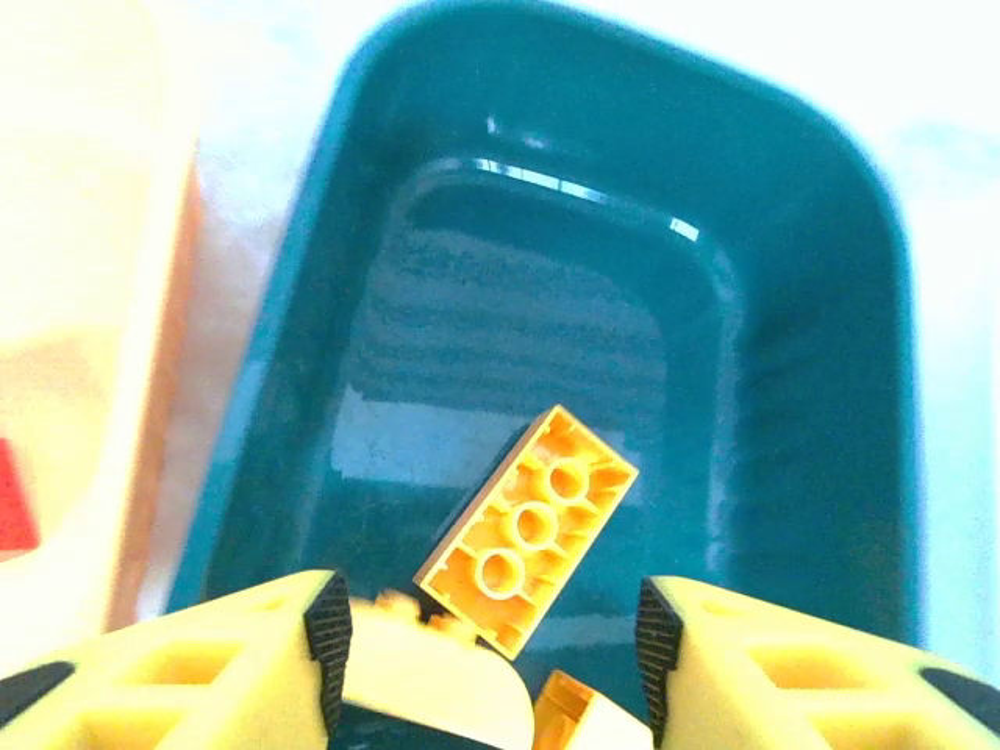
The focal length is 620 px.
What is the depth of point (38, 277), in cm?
17.8
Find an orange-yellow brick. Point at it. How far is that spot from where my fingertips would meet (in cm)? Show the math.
Where the fingertips would meet: pixel (494, 604), depth: about 9.4 cm
Orange-yellow brick: pixel (530, 547), depth: about 17.0 cm
Ahead = object depth - fingertip depth = 17.0 - 9.4 = 7.6 cm
Right of the fingertips: about 1.0 cm
Down from the fingertips: about 1.2 cm
Straight-line distance = sqrt(ahead^2 + right^2 + down^2) = sqrt(7.6^2 + 1.0^2 + 1.2^2) = 7.8 cm
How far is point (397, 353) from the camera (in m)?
0.199
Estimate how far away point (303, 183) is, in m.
0.138
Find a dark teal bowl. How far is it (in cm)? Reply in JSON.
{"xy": [805, 407], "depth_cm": 19.5}
